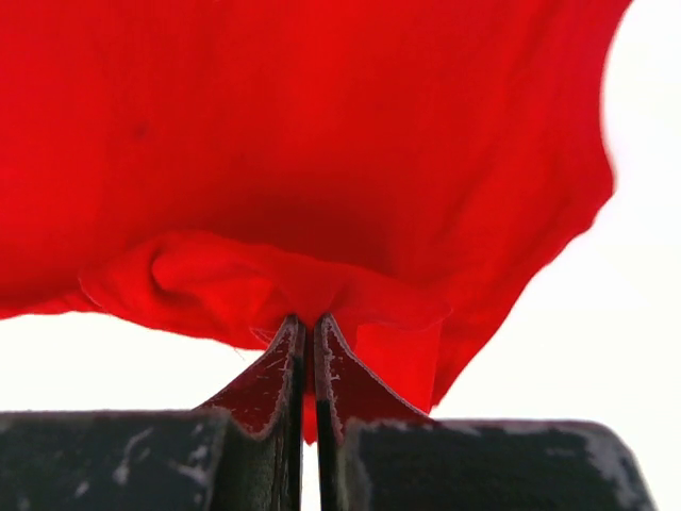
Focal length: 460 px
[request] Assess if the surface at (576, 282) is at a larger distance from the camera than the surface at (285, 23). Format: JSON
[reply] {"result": true}
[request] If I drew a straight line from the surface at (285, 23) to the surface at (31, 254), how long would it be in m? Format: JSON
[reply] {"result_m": 0.190}
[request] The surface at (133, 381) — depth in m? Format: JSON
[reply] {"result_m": 0.280}
